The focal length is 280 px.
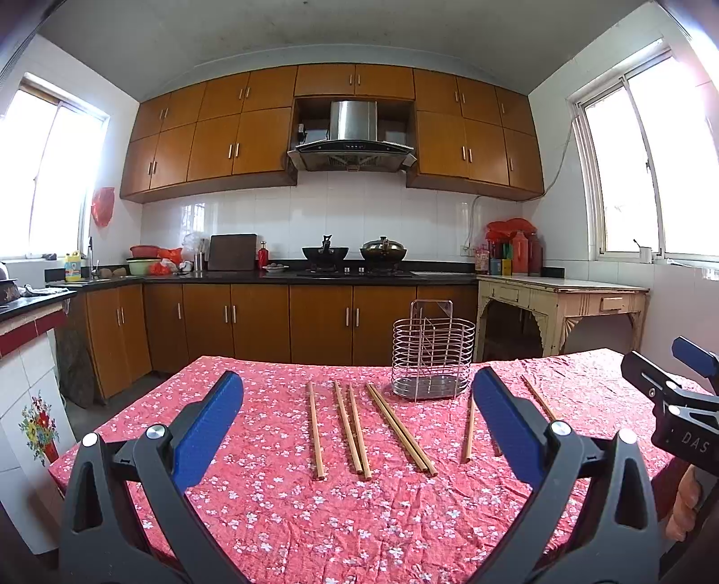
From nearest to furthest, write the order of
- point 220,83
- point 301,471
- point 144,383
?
point 301,471 → point 144,383 → point 220,83

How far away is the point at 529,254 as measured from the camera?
1.842 metres

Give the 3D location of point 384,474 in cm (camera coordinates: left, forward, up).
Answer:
(-3.0, 26.8, -21.0)

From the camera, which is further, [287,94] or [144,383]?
[287,94]

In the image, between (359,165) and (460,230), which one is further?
(460,230)

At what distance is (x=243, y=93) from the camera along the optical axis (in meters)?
1.617

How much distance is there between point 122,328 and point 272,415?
1690 millimetres

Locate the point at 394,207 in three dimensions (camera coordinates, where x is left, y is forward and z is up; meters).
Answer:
(-0.287, 2.134, 0.672)

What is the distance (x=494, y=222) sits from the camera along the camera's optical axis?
2.177 metres

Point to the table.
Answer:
[288, 531]

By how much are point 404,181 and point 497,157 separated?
78.7 centimetres

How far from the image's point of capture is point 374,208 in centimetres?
212.8

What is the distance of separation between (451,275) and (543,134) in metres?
1.502

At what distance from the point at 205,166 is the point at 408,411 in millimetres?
2079

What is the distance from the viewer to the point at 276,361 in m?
1.643

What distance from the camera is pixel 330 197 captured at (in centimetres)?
210.6

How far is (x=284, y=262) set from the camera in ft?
6.967

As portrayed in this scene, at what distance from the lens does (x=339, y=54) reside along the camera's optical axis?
1.537 meters
